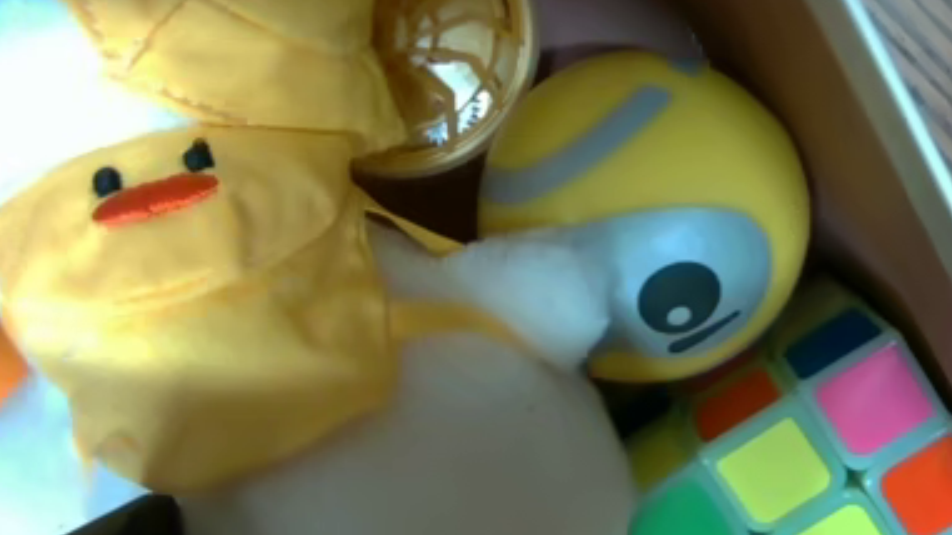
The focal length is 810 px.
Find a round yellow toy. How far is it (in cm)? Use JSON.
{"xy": [640, 158], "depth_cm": 12.2}
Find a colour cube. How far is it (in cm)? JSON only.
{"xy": [823, 498], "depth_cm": 13.0}
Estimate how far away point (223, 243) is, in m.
0.096
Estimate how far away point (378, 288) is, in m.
0.107
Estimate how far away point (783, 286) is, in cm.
13.0
